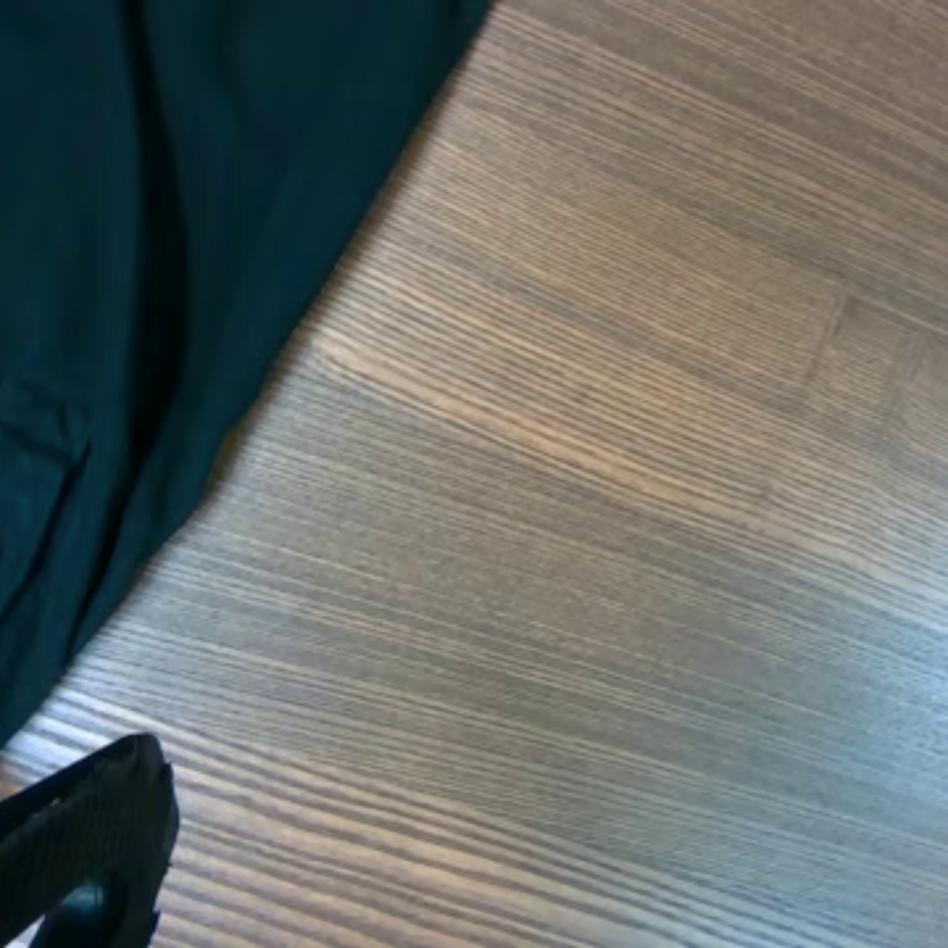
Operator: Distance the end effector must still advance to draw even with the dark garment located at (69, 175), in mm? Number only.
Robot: 183
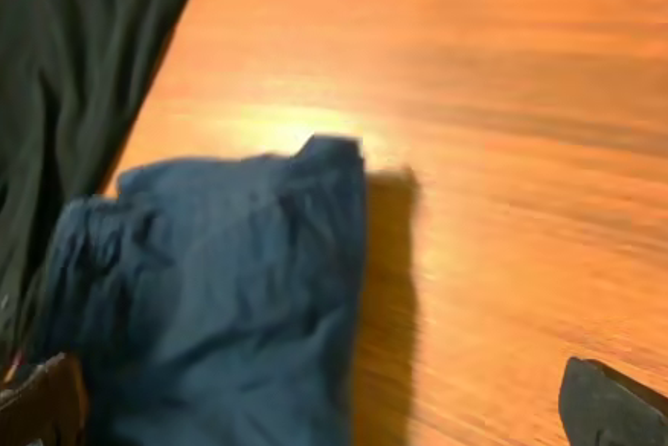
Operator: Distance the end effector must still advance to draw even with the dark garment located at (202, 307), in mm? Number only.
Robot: 147
